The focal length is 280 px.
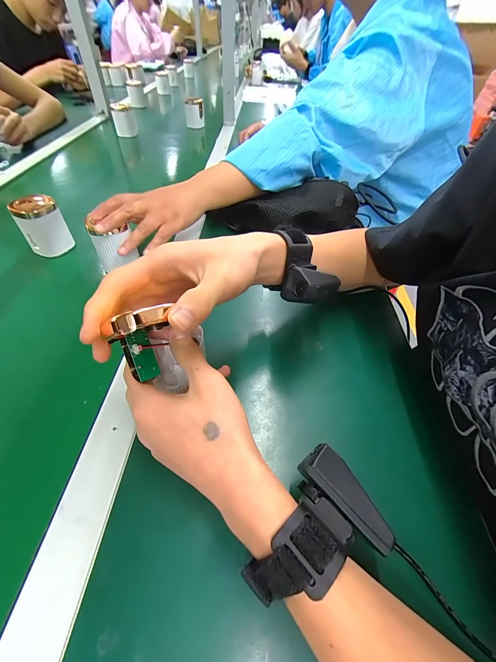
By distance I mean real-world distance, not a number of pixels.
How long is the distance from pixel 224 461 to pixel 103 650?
134mm

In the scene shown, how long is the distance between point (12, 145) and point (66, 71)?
2.463ft

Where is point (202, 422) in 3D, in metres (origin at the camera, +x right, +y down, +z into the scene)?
(-0.031, 0.063, 0.189)

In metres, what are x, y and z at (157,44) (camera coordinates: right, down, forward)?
(-0.589, -1.859, 1.840)

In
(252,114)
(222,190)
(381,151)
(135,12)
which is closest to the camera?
(222,190)

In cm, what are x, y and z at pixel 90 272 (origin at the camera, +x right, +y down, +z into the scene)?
(-24.8, -9.1, 43.8)

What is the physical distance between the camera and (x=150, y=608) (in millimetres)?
185

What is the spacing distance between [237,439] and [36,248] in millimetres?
448

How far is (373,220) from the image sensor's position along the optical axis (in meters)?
0.584

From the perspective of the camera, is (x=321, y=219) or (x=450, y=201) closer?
(x=450, y=201)

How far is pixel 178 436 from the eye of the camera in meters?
0.187

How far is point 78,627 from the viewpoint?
173 mm

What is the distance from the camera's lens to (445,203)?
226 mm

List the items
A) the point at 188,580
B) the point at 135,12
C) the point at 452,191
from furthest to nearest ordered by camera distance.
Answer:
the point at 135,12
the point at 452,191
the point at 188,580

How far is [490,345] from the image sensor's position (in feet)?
0.622

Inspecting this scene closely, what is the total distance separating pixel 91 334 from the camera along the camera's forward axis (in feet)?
0.592

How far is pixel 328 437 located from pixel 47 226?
0.474 m

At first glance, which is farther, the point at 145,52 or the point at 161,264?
the point at 145,52

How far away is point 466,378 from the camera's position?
0.218 meters

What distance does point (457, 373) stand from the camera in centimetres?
22.4

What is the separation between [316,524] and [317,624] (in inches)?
1.68

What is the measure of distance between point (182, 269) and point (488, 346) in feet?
0.730
